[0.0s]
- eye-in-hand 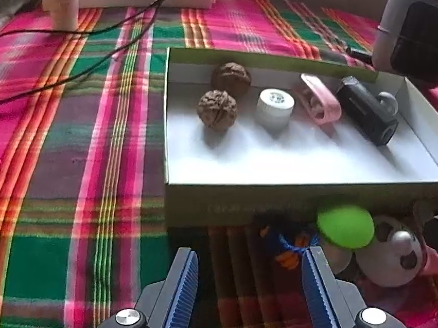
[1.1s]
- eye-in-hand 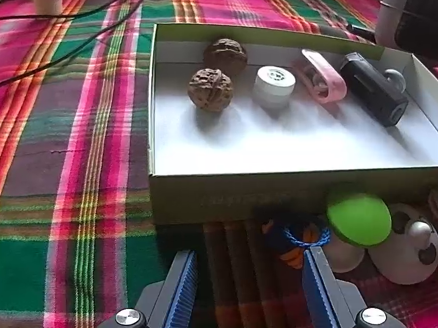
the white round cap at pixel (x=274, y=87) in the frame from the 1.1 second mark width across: 27 millimetres
